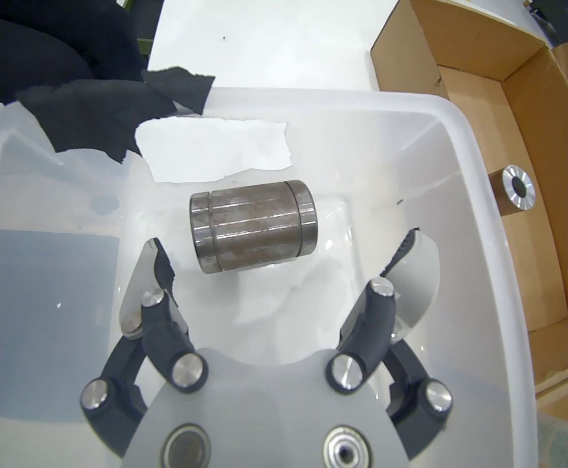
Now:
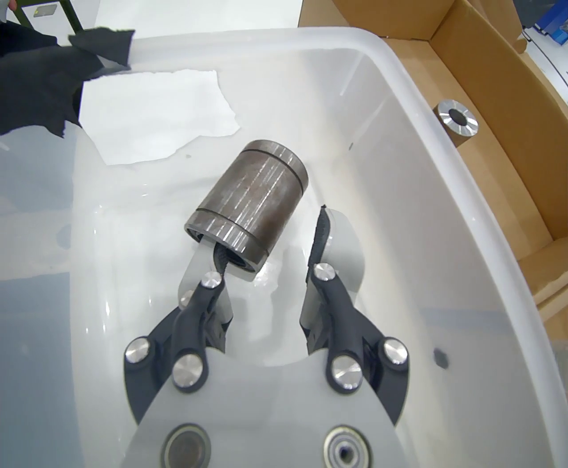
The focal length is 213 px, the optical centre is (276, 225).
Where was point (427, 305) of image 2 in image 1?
[443, 367]
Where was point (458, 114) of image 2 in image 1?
[520, 184]
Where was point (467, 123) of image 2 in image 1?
[526, 194]
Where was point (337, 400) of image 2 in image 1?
on the gripper
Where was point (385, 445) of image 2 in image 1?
on the gripper
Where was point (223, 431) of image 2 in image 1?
on the gripper
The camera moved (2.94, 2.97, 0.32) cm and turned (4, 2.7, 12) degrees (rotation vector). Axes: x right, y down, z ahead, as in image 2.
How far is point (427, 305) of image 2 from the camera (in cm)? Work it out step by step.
In image 1: (443, 367)
Lens distortion: too large to triangulate
Estimated depth ≈ 13.0 cm
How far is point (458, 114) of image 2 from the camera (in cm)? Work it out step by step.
In image 1: (520, 184)
Lens distortion: too large to triangulate
Estimated depth ≈ 15.9 cm
